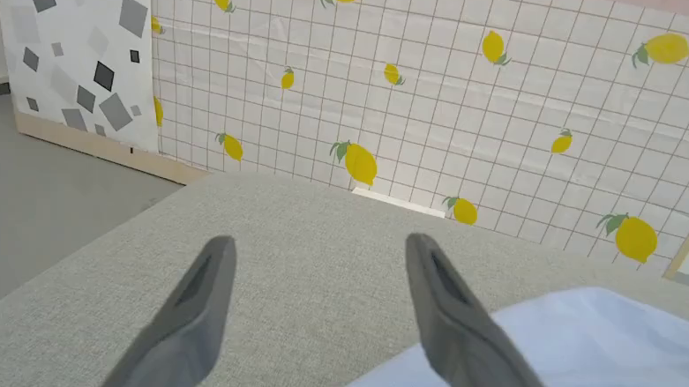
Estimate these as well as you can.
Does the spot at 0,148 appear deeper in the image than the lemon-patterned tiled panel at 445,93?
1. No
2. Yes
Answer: 2
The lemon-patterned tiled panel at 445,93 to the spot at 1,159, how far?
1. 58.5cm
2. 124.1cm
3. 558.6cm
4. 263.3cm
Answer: 2
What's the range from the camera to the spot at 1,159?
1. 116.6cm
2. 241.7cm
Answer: 1
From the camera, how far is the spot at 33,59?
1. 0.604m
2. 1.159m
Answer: 2
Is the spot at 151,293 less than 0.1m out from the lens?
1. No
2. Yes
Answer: 1
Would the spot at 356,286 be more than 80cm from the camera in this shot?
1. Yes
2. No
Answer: 2
